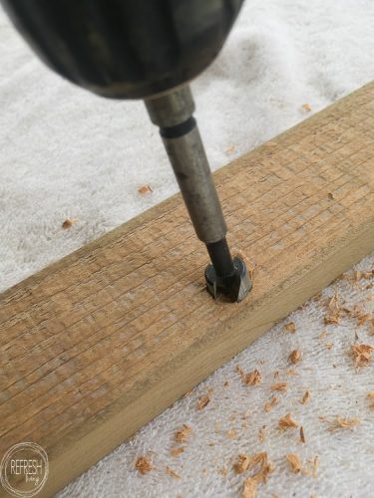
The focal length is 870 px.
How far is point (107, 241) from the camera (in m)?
0.35
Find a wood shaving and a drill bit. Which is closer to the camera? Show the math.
Wood shaving: pixel (340, 422), depth ≈ 31.7 cm
Drill bit: pixel (198, 190), depth ≈ 27.2 cm
Comparison: 27.2 < 31.7
Answer: drill bit
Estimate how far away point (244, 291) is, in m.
0.32
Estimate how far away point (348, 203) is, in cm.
34.5
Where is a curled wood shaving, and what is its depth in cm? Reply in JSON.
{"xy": [254, 463], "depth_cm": 31.3}
